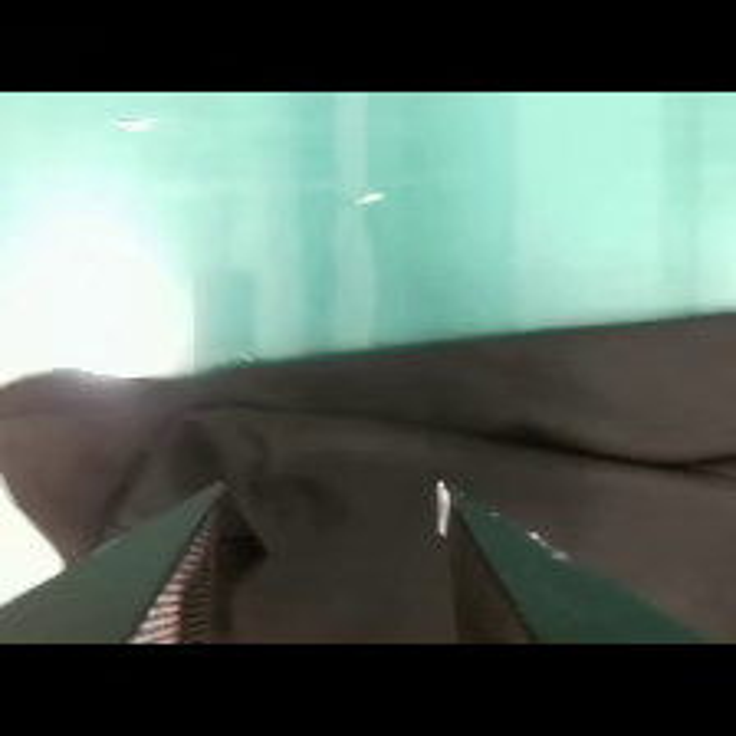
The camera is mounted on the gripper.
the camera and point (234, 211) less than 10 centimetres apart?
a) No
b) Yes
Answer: a
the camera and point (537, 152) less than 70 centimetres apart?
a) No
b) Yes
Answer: b
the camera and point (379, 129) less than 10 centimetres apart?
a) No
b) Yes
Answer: a
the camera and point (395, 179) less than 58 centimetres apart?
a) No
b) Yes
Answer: b
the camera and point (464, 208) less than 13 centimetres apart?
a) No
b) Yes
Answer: a
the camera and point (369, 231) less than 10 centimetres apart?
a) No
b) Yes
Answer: a
